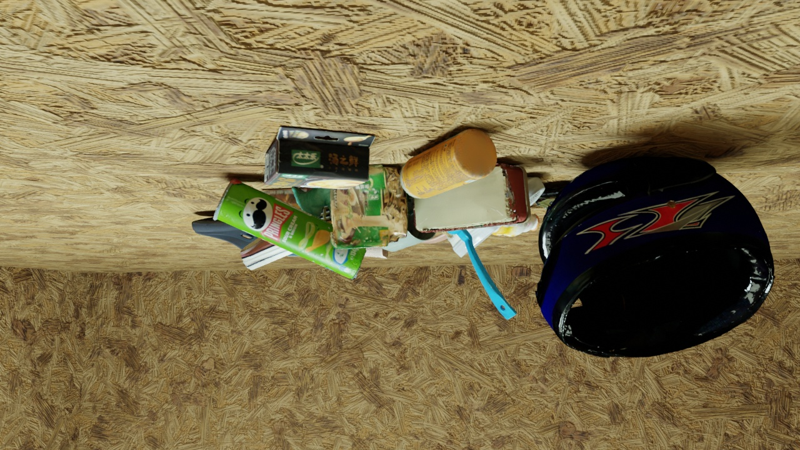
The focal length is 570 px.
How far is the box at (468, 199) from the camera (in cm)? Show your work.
Edge pixels: (413, 204), (528, 192)
Physical span ≈ 16.8 cm
Span in the image = √((528 - 413)² + (204 - 192)²) = 116 px
Distance from the camera = focal length × physical span / span in the image = 570 × 16.8 / 116 = 82.6 cm
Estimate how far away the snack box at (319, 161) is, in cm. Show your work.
Edge pixels: (265, 154), (369, 163)
Physical span ≈ 12.8 cm
Span in the image = √((369 - 265)² + (163 - 154)²) = 104 px
Distance from the camera = focal length × physical span / span in the image = 570 × 12.8 / 104 = 70.2 cm
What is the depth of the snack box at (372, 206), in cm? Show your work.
Edge pixels: (371, 165), (371, 247)
Physical span ≈ 12.3 cm
Span in the image = 247 - 165 = 82 px
Distance from the camera = focal length × physical span / span in the image = 570 × 12.3 / 82 = 85.5 cm
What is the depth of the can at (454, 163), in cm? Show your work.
Edge pixels: (403, 189), (494, 143)
Physical span ≈ 12.5 cm
Span in the image = √((494 - 403)² + (189 - 143)²) = 102 px
Distance from the camera = focal length × physical span / span in the image = 570 × 12.5 / 102 = 69.9 cm
